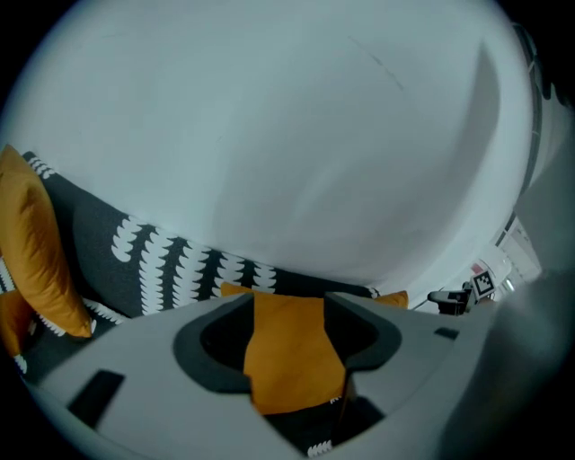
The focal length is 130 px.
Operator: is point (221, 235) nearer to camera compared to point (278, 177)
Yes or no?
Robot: No
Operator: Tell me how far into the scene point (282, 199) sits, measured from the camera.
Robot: Approximately 7.3 in
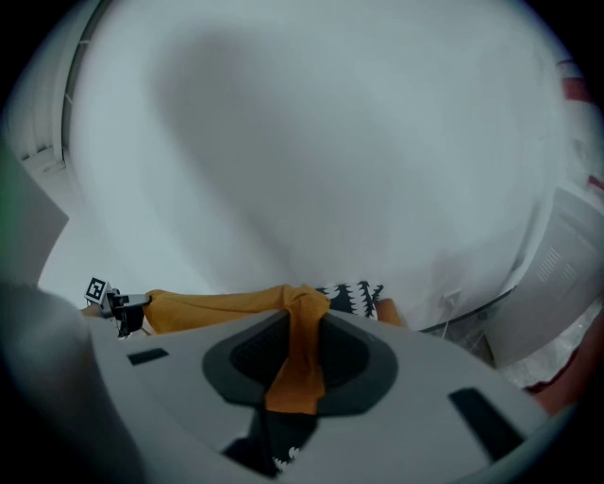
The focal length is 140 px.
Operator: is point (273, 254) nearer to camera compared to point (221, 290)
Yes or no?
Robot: Yes
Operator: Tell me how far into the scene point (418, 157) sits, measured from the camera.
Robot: Approximately 7.8 in
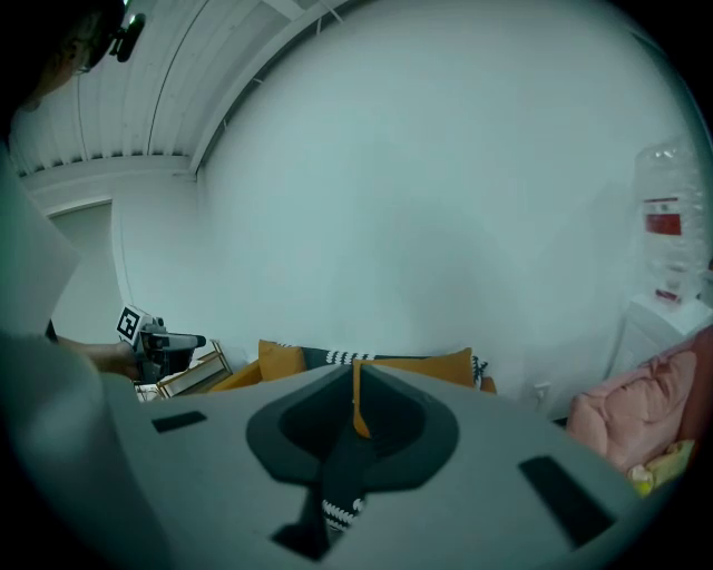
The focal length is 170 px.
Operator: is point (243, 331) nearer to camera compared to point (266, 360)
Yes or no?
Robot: No
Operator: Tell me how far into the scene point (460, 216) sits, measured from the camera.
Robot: Approximately 19.6 in
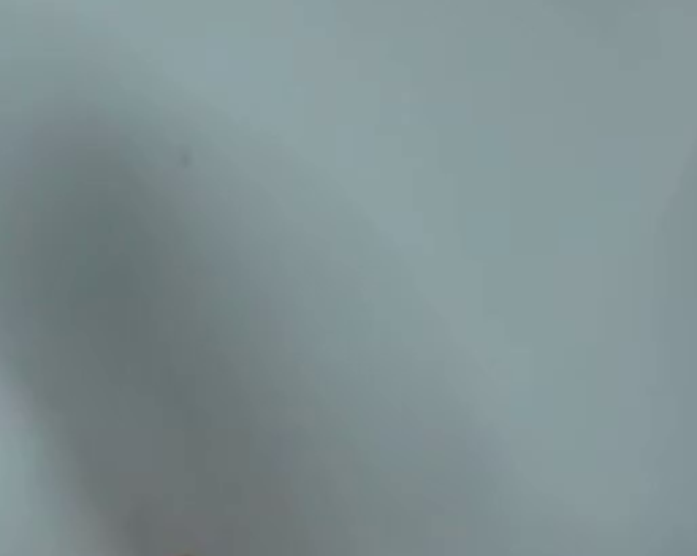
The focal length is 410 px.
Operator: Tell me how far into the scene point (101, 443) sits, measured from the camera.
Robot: Approximately 13.3 in
